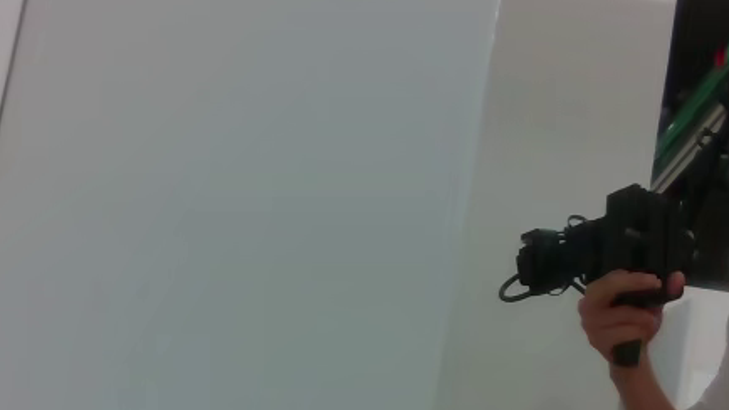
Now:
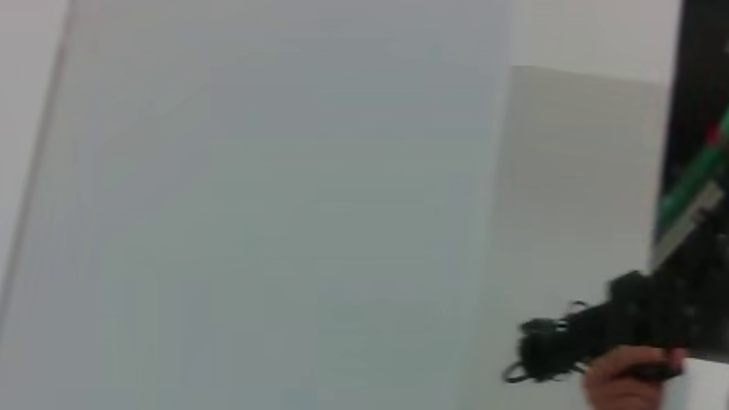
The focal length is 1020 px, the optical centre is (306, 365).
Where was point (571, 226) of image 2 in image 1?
[573, 147]
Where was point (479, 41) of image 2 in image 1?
out of view
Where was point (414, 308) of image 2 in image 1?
[403, 222]
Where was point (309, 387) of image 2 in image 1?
[295, 304]
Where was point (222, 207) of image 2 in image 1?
[205, 115]
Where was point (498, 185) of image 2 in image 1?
[498, 105]
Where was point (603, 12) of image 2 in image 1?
out of view
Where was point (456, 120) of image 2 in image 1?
[450, 23]
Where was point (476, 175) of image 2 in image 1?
[470, 83]
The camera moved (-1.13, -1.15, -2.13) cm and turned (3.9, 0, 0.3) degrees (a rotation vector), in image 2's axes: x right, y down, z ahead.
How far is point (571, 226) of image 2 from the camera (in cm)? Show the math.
In image 1: (573, 147)
Lens distortion: small
Corrected for the turn = (573, 147) rotated by (-3.9, 0, -0.3) degrees = (569, 217)
Shift in y = 217 - 226 = -9 px, too small to triangulate
Estimated depth ≈ 191.4 cm
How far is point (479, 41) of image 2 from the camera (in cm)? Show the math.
In image 1: out of view, so can't triangulate
Estimated depth ≈ 87.0 cm
